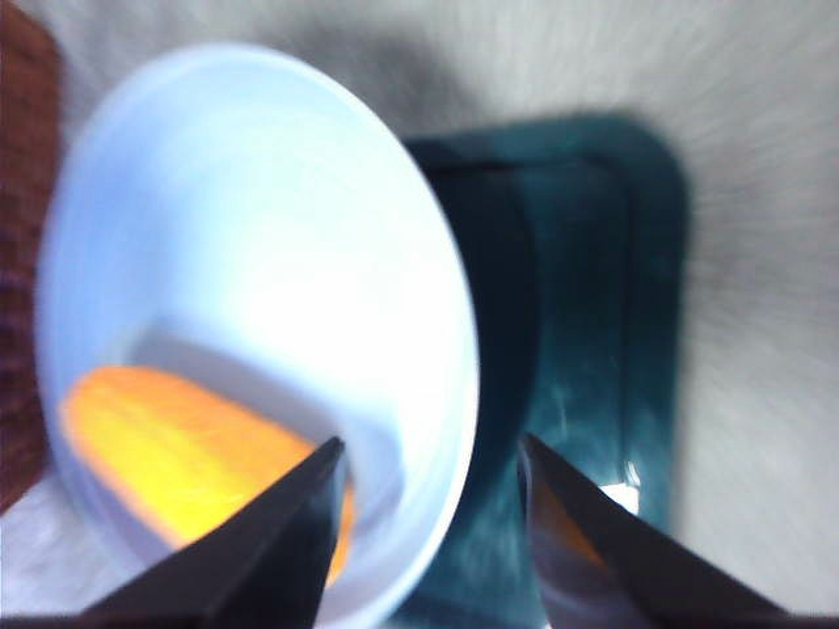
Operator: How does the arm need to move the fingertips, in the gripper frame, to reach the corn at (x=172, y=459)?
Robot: 3.3 in left, 1.6 in down, 2.3 in forward
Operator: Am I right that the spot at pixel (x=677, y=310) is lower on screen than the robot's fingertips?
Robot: no
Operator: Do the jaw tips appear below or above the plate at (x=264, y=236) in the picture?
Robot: below
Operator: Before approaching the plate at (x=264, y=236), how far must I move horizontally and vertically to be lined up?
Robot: 2.5 in left, 0.7 in up
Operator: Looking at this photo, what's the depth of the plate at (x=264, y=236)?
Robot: 8.7 in
